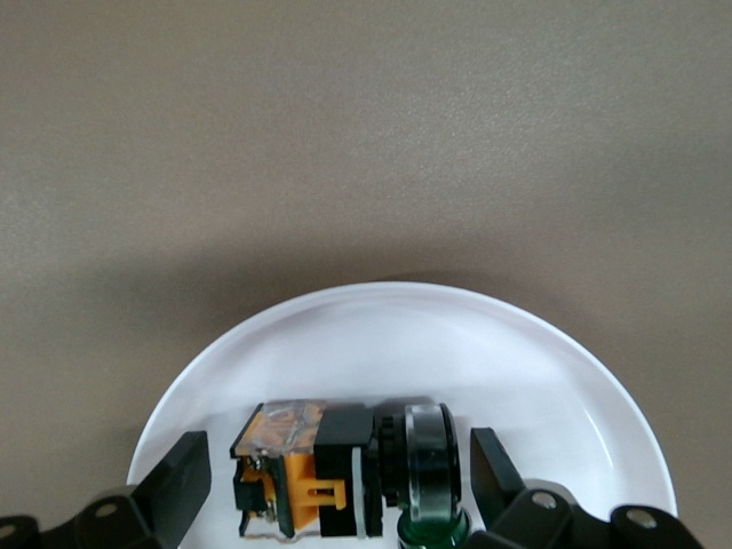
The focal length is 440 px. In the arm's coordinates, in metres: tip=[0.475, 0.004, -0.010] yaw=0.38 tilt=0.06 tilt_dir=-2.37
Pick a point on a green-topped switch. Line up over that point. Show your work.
Green-topped switch: at (432, 532)
Where the gripper would land: (339, 437)
Gap right in the image: about 0.033 m
Gap up in the image: about -0.023 m
Image right, in the arm's axes = (cos(yaw), sin(yaw)) = (cos(0.38), sin(0.38)) = (0.929, 0.371)
Image up, in the arm's axes = (-sin(yaw), cos(yaw)) = (-0.371, 0.929)
Move = gap right * image right + gap up * image up = 0.033 * (0.929, 0.371) + (-0.023) * (-0.371, 0.929) = (0.039, -0.009) m
Goal = tip + move = (0.475, 0.004) + (0.039, -0.009) = (0.514, -0.005) m
Length of the move = sqrt(0.039^2 + (-0.009)^2) = 0.040 m
Already lined up (within 0.02 m)? 0.040 >= 0.02, so no
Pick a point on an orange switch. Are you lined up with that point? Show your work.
Orange switch: at (315, 469)
Where the gripper would land: (339, 437)
Gap right in the image: about -0.003 m
Gap up in the image: about 0.009 m, ignoring height (the point only appears below the landing spot because of the viewpoint)
Image right, in the arm's axes = (cos(yaw), sin(yaw)) = (cos(0.38), sin(0.38)) = (0.929, 0.371)
Image up, in the arm's axes = (-sin(yaw), cos(yaw)) = (-0.371, 0.929)
Move = gap right * image right + gap up * image up = -0.003 * (0.929, 0.371) + 0.009 * (-0.371, 0.929) = (-0.006, 0.007) m
Goal = tip + move = (0.475, 0.004) + (-0.006, 0.007) = (0.469, 0.011) m
Length of the move = sqrt((-0.006)^2 + 0.007^2) = 0.009 m
Lined up (within 0.02 m)? 0.009 < 0.02, so yes
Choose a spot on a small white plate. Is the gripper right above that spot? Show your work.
Small white plate: at (458, 332)
Where the gripper would land: (339, 437)
Gap right in the image: about 0.042 m
Gap up in the image: about 0.043 m
Image right, in the arm's axes = (cos(yaw), sin(yaw)) = (cos(0.38), sin(0.38)) = (0.929, 0.371)
Image up, in the arm's axes = (-sin(yaw), cos(yaw)) = (-0.371, 0.929)
Move = gap right * image right + gap up * image up = 0.042 * (0.929, 0.371) + 0.043 * (-0.371, 0.929) = (0.023, 0.056) m
Goal = tip + move = (0.475, 0.004) + (0.023, 0.056) = (0.498, 0.060) m
Length of the move = sqrt(0.023^2 + 0.056^2) = 0.061 m
Lined up (within 0.02 m)? 0.061 >= 0.02, so no
